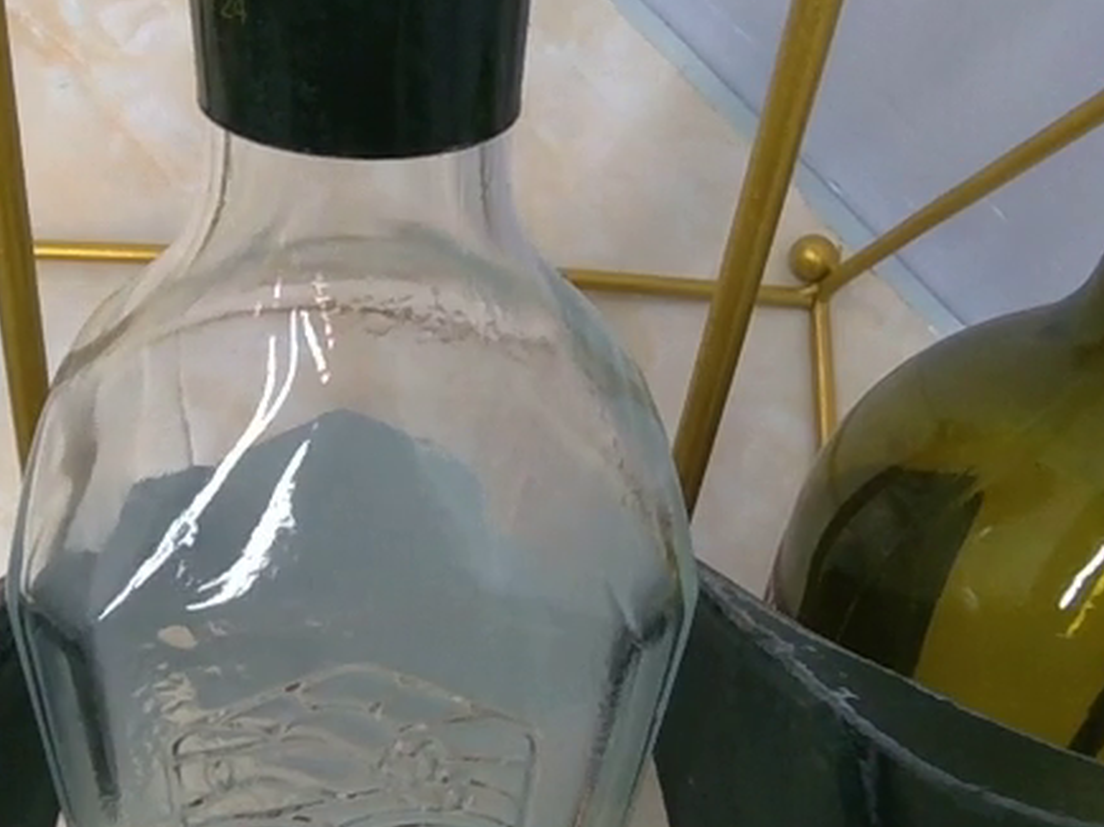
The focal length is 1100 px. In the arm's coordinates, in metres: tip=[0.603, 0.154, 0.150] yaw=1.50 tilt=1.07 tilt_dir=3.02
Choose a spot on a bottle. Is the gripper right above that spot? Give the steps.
Bottle: pixel (352, 578)
Spot straight below the gripper: (366, 566)
Offset right in the image ≈ -0.006 m
Offset up in the image ≈ -0.004 m
Image right, in the arm's axes = (cos(yaw), sin(yaw)) = (cos(1.50), sin(1.50)) = (0.071, 0.997)
Image up, in the arm's axes = (-sin(yaw), cos(yaw)) = (-0.997, 0.071)
Move = offset right × image right + offset up × image up = -0.006 × (0.071, 0.997) + (-0.004) × (-0.997, 0.071) = (0.004, -0.006) m
New position = tip + move = (0.603, 0.154) + (0.004, -0.006) = (0.607, 0.148) m
Distance to move = √(0.004² + (-0.006)²) = 0.007 m
Lined up (within 0.02 m)? 0.007 < 0.02, so yes
